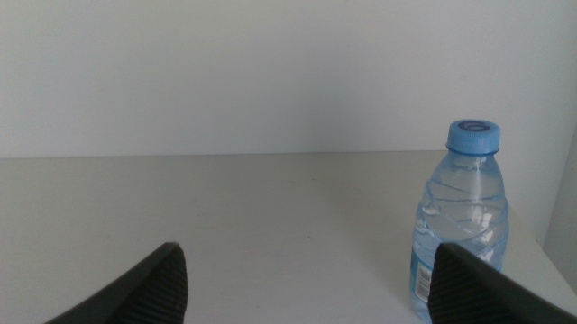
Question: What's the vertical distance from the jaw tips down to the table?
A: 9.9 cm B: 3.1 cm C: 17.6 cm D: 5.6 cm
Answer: C

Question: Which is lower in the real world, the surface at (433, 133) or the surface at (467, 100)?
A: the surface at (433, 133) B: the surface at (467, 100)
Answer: A

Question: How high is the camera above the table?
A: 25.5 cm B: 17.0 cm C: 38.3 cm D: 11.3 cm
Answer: A

